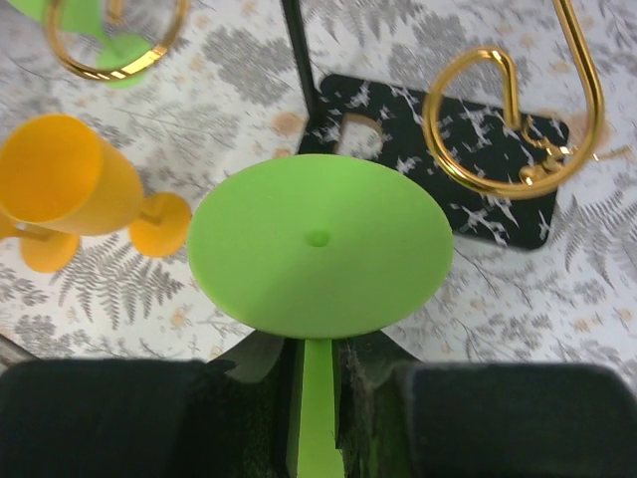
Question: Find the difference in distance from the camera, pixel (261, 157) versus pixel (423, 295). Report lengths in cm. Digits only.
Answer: 34.5

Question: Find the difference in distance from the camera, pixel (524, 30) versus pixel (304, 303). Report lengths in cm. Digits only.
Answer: 34.1

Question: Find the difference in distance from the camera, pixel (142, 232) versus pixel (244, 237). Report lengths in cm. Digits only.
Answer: 32.7

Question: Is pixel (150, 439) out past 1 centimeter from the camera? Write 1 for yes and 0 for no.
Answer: 1

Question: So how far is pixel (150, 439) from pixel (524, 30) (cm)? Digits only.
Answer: 53.3

